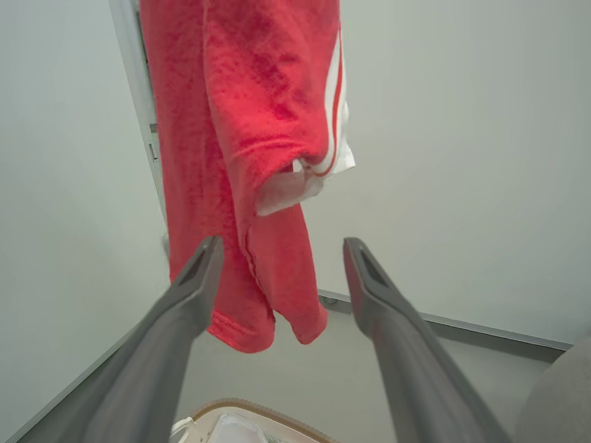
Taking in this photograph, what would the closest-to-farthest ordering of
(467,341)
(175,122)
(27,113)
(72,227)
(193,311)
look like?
(193,311) < (175,122) < (27,113) < (72,227) < (467,341)

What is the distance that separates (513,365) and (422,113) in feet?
1.902

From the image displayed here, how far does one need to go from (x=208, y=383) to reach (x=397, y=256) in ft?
1.654

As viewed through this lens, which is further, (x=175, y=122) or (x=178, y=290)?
(x=175, y=122)

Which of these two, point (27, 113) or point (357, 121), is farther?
point (357, 121)

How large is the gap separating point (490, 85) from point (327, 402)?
64.6cm

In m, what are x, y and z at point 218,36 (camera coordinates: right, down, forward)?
(-0.031, -0.074, 0.116)

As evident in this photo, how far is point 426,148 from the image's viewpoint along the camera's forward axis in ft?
1.875

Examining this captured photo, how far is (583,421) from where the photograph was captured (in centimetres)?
30.7

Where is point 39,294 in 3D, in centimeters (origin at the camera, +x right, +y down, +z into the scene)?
(-44.3, 12.7, 47.7)

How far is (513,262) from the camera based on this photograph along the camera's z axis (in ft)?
1.980

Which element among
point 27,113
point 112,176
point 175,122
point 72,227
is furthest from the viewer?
point 112,176

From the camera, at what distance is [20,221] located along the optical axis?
43.7 centimetres

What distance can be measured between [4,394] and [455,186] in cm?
86.7

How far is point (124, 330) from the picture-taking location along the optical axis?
655 mm

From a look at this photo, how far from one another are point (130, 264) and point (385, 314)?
701mm

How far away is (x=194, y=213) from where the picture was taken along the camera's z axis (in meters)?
0.159

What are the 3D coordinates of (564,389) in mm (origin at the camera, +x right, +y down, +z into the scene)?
(311, 195, 356)

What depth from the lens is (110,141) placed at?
0.565 meters

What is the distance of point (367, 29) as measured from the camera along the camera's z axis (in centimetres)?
51.6

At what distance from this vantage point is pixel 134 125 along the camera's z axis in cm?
61.1

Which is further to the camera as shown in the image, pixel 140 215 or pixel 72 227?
pixel 140 215

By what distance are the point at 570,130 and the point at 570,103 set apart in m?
0.042
